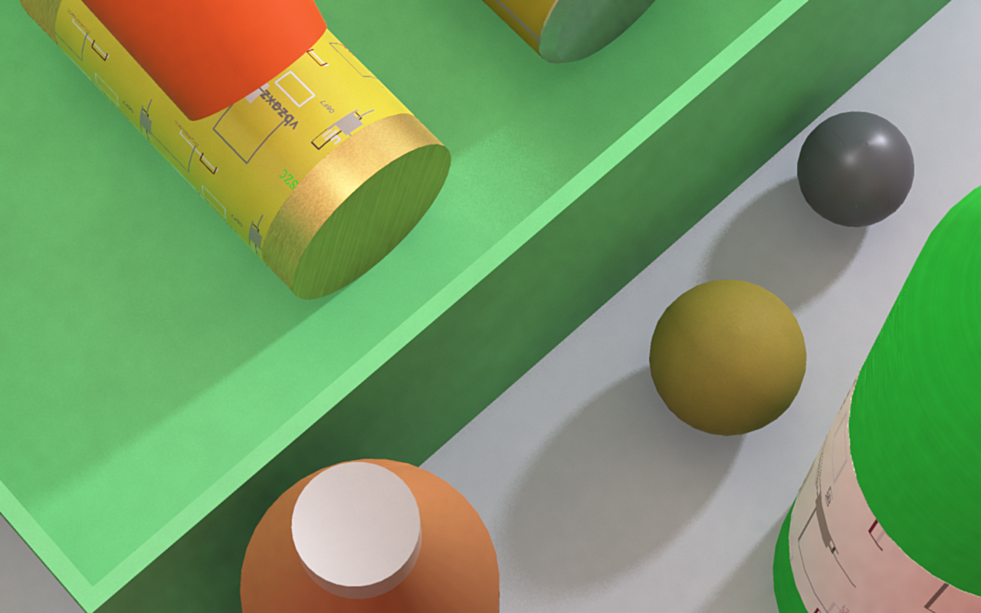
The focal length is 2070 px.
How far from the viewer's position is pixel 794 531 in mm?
633

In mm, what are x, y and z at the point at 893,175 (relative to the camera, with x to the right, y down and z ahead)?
(135, -44, 695)

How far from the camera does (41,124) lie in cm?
73.7

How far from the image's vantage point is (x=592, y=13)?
707mm

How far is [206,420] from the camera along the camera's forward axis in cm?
69.8

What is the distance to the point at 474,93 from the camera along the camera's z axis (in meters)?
0.741

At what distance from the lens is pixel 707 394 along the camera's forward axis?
66.0 centimetres

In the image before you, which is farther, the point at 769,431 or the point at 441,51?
the point at 441,51

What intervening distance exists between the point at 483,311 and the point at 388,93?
0.104 metres

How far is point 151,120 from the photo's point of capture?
0.685 m

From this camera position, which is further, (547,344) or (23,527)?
(547,344)

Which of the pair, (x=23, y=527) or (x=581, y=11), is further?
(x=581, y=11)

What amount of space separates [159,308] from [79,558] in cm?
9.1

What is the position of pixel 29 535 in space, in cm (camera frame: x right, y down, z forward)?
(-12.5, 6.2, 56.3)

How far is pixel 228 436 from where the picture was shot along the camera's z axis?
0.696 metres

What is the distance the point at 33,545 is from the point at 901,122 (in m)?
0.350

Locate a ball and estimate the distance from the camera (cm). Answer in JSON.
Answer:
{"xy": [727, 357], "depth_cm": 65.6}
